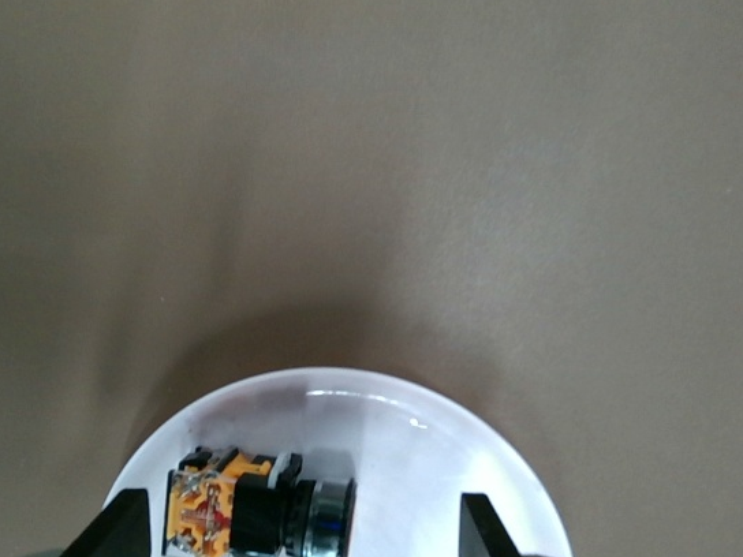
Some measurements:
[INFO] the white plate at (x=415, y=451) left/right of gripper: right
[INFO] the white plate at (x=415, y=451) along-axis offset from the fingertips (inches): 1.6
